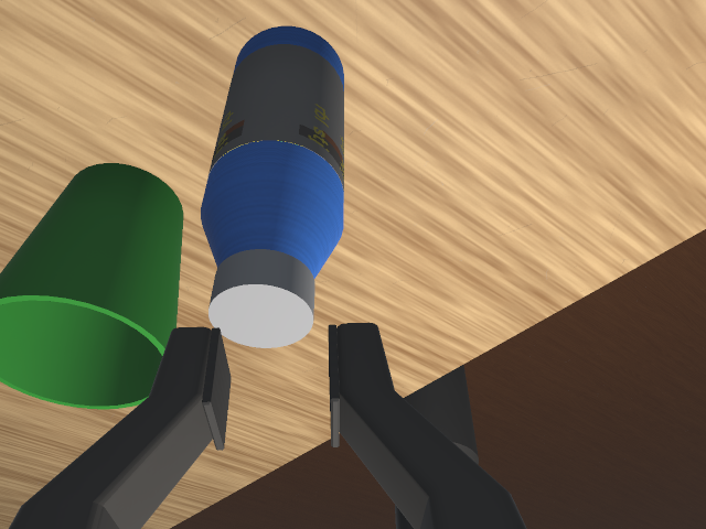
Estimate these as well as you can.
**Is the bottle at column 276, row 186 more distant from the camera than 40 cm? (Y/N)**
N

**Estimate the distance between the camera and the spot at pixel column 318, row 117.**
20.5 cm, roughly.

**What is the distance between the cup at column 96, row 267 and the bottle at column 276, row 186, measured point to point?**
They're about 10.0 cm apart.

